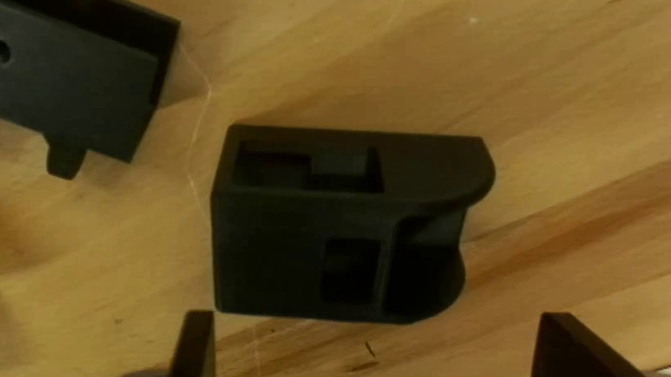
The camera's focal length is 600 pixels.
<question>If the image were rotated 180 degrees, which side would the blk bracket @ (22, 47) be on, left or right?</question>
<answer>right</answer>
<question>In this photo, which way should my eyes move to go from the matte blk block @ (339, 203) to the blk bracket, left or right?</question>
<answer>left</answer>
